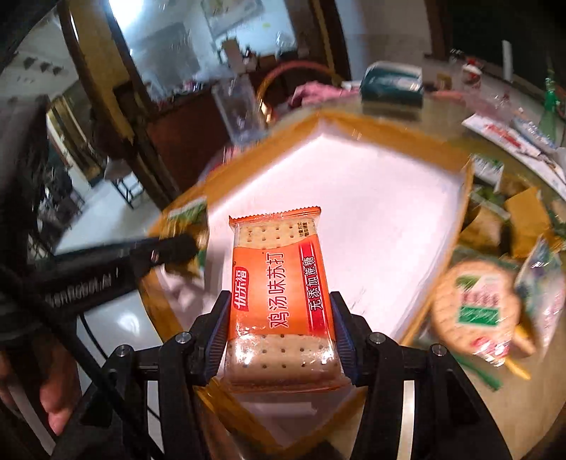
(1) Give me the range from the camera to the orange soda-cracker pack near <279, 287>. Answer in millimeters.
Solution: 109 mm from the camera.
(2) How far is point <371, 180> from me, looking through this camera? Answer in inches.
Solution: Close to 8.5 in.
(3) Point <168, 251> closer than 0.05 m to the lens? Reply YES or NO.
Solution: NO
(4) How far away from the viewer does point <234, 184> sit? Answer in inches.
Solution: Maybe 9.7 in.
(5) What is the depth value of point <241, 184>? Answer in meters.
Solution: About 0.252 m from the camera.
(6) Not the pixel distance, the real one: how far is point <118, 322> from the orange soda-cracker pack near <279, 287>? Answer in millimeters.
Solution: Around 1664 mm, point to point.
